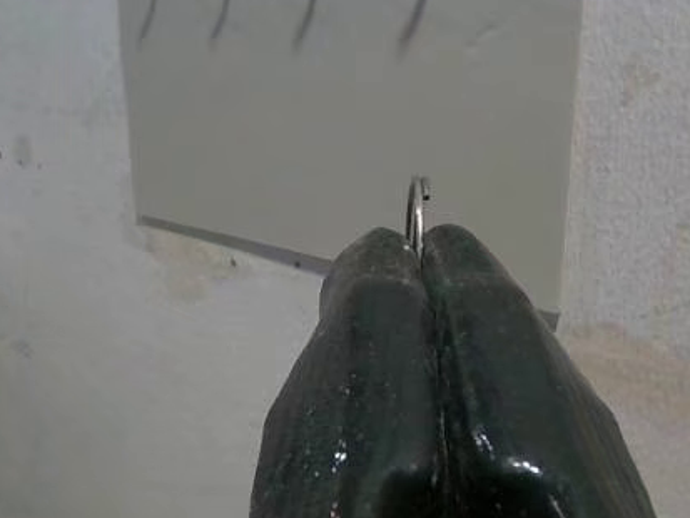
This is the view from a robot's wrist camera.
Between the surface at <0, 258> and the surface at <69, 229>, the one that comes first in depth is the surface at <69, 229>.
The surface at <49, 104> lies at roughly 50.6 centimeters from the camera.
The distance from the camera to the surface at <582, 398> is 6.5 centimeters.
Along the camera's viewing axis, the surface at <97, 147> is 48.3 centimeters out.
